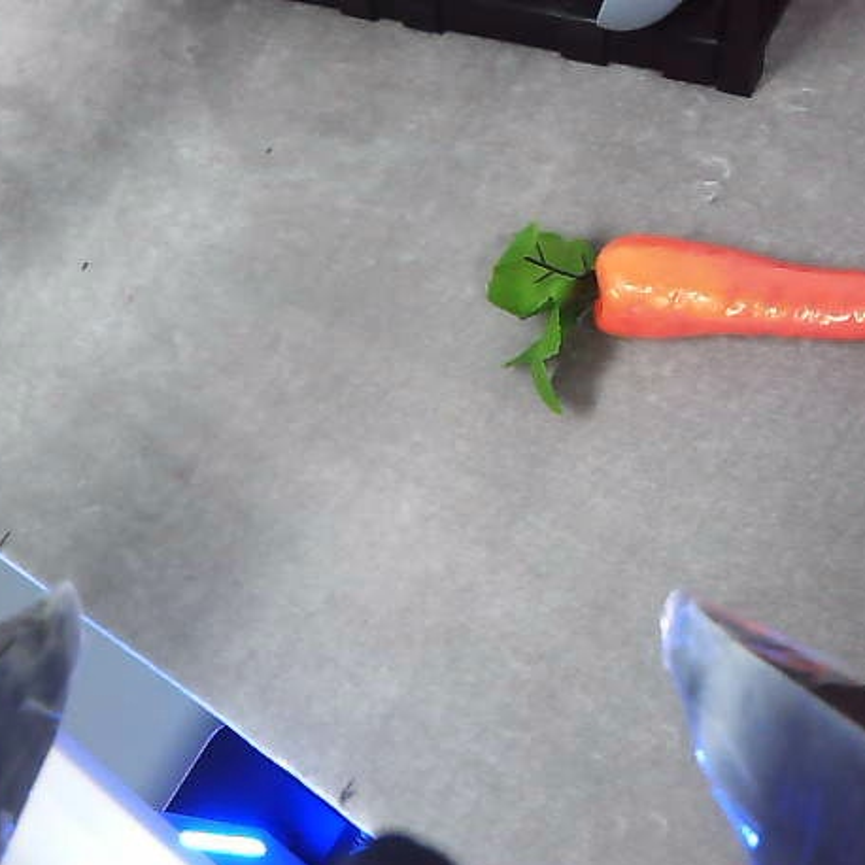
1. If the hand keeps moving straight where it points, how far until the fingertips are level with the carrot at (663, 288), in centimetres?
21.0cm ahead.
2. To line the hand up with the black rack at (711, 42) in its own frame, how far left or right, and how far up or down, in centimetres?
Move the gripper 14.5cm to the right and 10.3cm up.
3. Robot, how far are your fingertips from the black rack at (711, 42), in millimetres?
Around 344mm, I'd say.
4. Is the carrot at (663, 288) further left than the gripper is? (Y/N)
N
